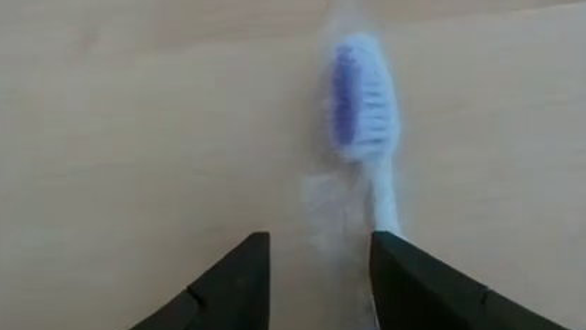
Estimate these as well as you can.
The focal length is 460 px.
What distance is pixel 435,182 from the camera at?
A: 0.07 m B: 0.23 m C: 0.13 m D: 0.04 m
C

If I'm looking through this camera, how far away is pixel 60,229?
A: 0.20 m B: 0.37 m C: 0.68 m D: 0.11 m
D

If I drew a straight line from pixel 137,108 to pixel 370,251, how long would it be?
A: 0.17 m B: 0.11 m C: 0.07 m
C

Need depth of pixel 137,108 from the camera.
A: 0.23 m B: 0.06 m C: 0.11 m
C

